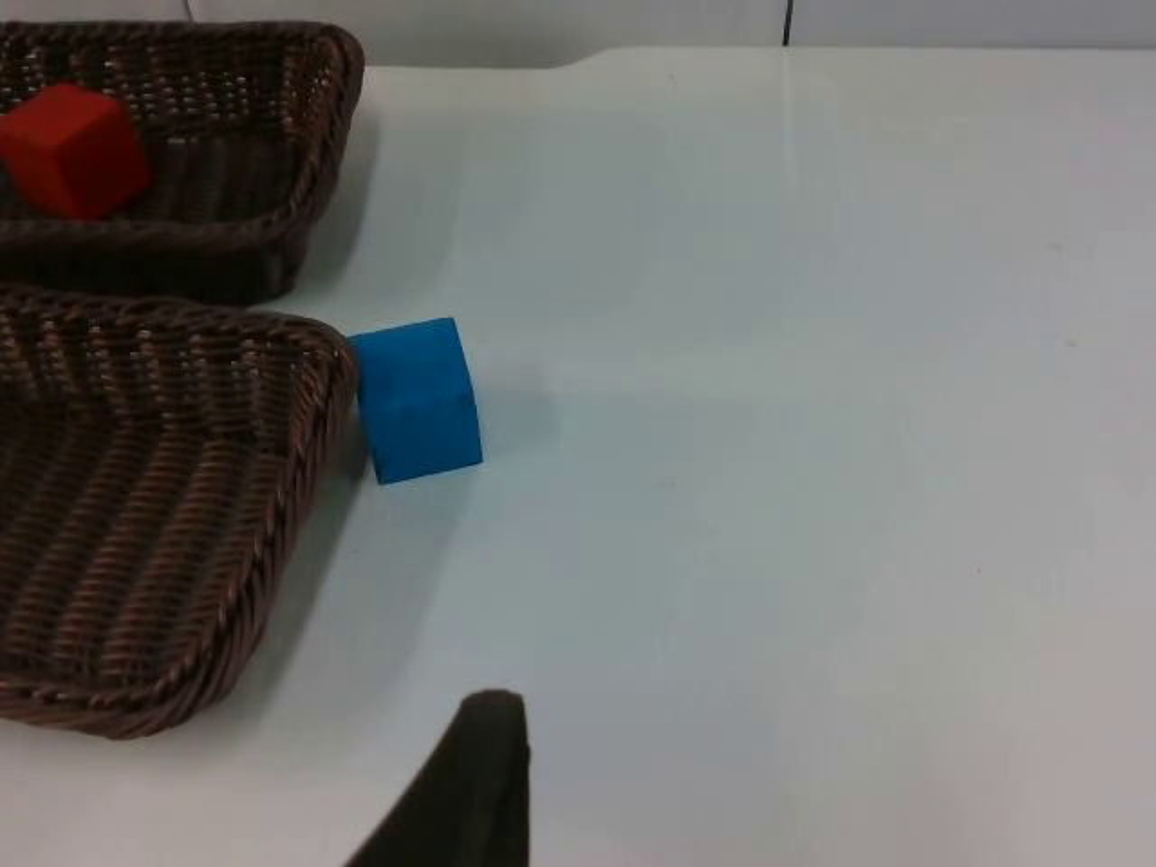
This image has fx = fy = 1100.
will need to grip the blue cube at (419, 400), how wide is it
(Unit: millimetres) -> About 49 millimetres.
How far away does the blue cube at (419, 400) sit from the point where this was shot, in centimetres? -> About 46.6 centimetres.
